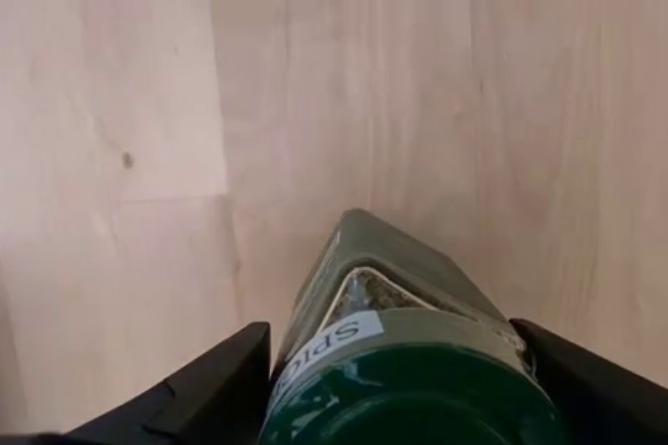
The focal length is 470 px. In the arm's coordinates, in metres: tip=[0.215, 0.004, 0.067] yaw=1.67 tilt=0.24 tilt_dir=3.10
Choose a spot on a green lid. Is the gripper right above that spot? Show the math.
Green lid: pixel (289, 436)
Spot straight below the gripper: (387, 350)
Gap right in the picture ≈ -0.019 m
Gap up in the picture ≈ 0.002 m
Picture right, in the arm's axes = (cos(yaw), sin(yaw)) = (cos(1.67), sin(1.67)) = (-0.099, 0.995)
Picture up, in the arm's axes = (-sin(yaw), cos(yaw)) = (-0.995, -0.099)
Move = gap right × picture right + gap up × picture up = -0.019 × (-0.099, 0.995) + 0.002 × (-0.995, -0.099) = (0.000, -0.019) m
Goal = tip + move = (0.215, 0.004) + (0.000, -0.019) = (0.215, -0.015) m
Length of the move = √(0.000² + (-0.019)²) = 0.019 m
Lined up (within 0.02 m)? 0.019 < 0.02, so yes
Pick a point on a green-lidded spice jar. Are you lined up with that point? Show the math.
Green-lidded spice jar: pixel (375, 315)
Spot straight below the gripper: (387, 350)
Gap right in the picture ≈ -0.006 m
Gap up in the picture ≈ 0.017 m
Picture right, in the arm's axes = (cos(yaw), sin(yaw)) = (cos(1.67), sin(1.67)) = (-0.099, 0.995)
Picture up, in the arm's axes = (-sin(yaw), cos(yaw)) = (-0.995, -0.099)
Move = gap right × picture right + gap up × picture up = -0.006 × (-0.099, 0.995) + 0.017 × (-0.995, -0.099) = (-0.016, -0.008) m
Goal = tip + move = (0.215, 0.004) + (-0.016, -0.008) = (0.199, -0.004) m
Length of the move = √((-0.016)² + (-0.008)²) = 0.018 m
Lined up (within 0.02 m)? 0.018 < 0.02, so yes
